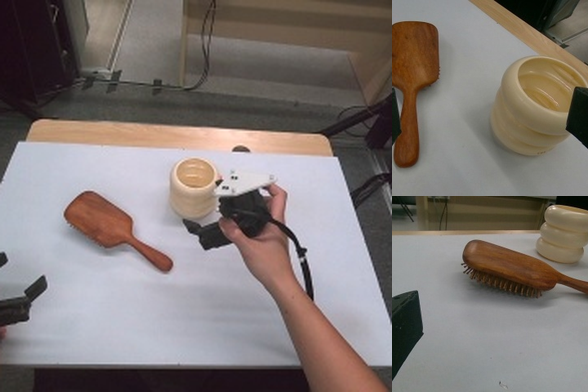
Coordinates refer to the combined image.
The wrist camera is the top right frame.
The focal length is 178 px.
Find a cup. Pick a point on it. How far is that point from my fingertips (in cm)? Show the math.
Where the fingertips would meet: pixel (484, 108), depth ~ 11.2 cm
Cup: pixel (531, 110), depth ~ 17.3 cm
Forward = object depth - fingertip depth = 17.3 - 11.2 = 6.1 cm
Right of the fingertips ~ 5.0 cm
Down from the fingertips ~ 0.6 cm
Distance = sqrt(forward**2 + right**2 + down**2) = sqrt(6.1**2 + 5.0**2 + 0.6**2) = 7.9 cm
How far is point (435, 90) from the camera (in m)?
0.290
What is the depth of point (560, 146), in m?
0.258
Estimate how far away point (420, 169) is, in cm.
21.8
